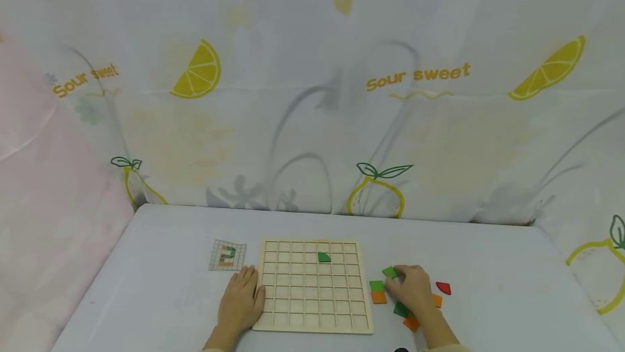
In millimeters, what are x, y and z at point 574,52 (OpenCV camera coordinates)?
(390, -203, 521)

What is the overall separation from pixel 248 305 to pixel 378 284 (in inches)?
10.06

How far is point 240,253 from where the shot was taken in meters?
0.67

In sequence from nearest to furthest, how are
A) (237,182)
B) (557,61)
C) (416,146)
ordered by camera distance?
1. (557,61)
2. (416,146)
3. (237,182)

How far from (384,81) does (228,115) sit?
0.948 ft

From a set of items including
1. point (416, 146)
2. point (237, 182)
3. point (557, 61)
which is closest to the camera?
point (557, 61)

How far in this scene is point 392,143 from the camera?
64.4 centimetres

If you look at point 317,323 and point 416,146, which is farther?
point 416,146

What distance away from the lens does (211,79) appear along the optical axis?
0.55 metres

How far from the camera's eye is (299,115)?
60.3 centimetres

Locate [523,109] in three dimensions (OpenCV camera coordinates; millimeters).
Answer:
(359, -125, 584)

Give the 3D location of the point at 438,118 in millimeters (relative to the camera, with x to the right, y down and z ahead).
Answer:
(225, -114, 598)

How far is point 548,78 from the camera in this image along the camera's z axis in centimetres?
54.8

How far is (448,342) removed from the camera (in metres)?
0.45

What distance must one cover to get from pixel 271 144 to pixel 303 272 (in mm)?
296

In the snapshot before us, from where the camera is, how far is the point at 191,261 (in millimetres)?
632

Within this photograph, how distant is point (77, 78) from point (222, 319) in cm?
55.3

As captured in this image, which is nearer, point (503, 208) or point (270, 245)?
point (270, 245)

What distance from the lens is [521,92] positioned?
559mm

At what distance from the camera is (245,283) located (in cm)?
58.3

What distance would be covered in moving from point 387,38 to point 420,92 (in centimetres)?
11.9

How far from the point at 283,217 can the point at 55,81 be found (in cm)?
53.3

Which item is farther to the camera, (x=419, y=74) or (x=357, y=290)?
(x=357, y=290)
